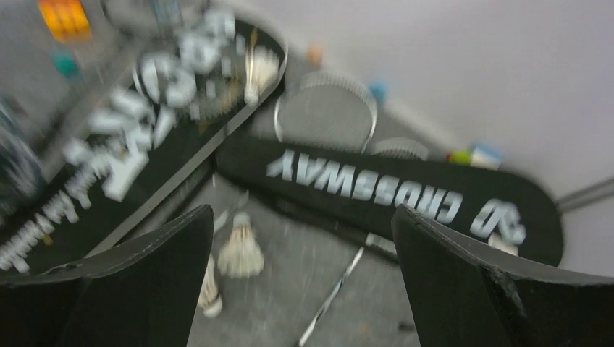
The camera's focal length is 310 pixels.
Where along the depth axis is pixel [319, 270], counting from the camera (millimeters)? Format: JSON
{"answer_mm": 496}

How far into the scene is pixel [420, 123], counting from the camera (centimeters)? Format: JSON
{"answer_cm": 70.6}

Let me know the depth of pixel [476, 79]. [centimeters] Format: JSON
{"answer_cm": 58.8}

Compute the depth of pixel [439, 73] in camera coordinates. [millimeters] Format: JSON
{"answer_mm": 617}

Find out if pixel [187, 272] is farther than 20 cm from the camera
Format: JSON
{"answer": false}

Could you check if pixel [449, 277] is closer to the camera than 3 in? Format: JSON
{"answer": false}

